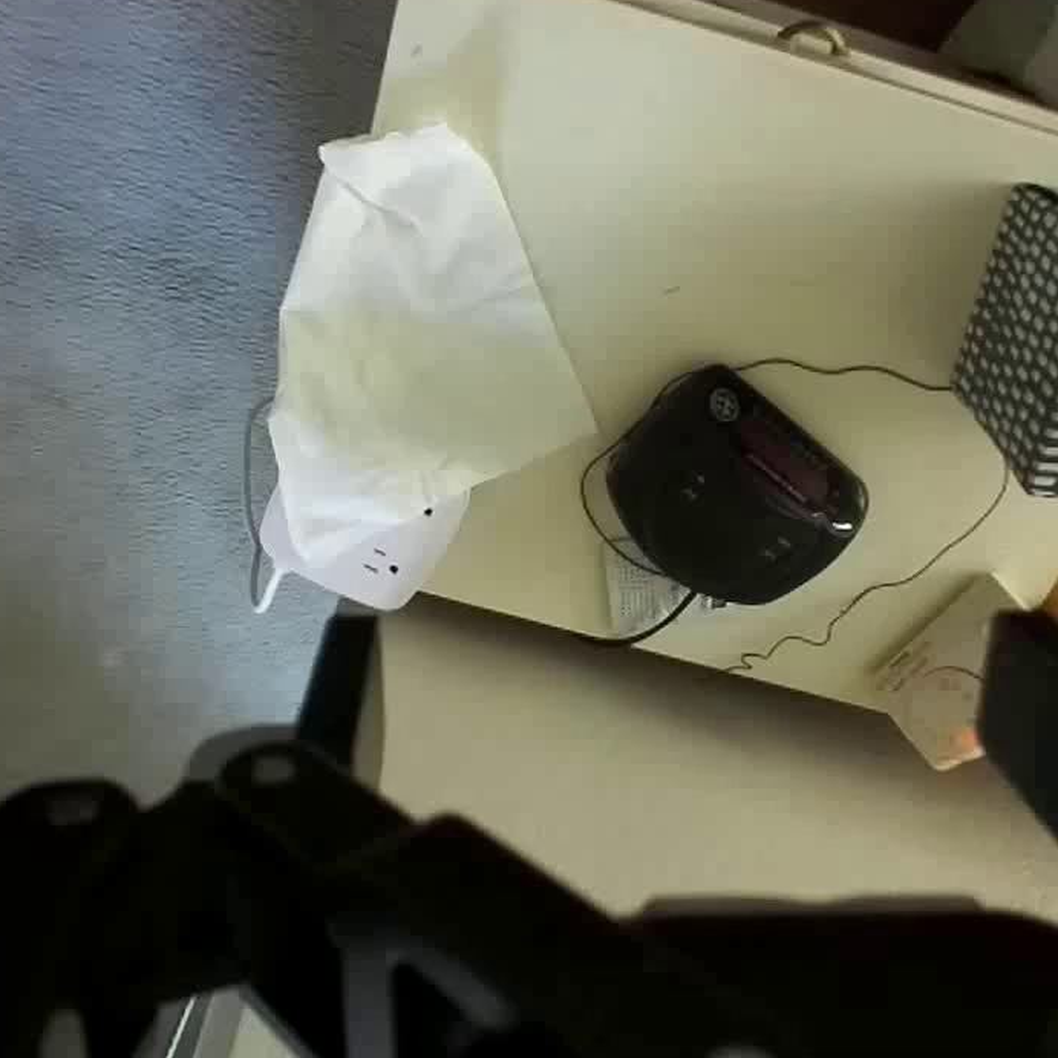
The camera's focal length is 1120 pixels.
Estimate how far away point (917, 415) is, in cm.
62.1
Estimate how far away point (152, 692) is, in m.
1.64
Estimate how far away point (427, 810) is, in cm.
59.7
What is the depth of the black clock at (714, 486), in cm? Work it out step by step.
Physical span ~ 12.7 cm
Edge pixels: (637, 419), (817, 575)
Span in the image = sqrt((817 - 637)**2 + (575 - 419)**2) = 238 px
Depth = focal length * physical span / span in the image = 1120 * 12.7 / 238 = 59.8 cm
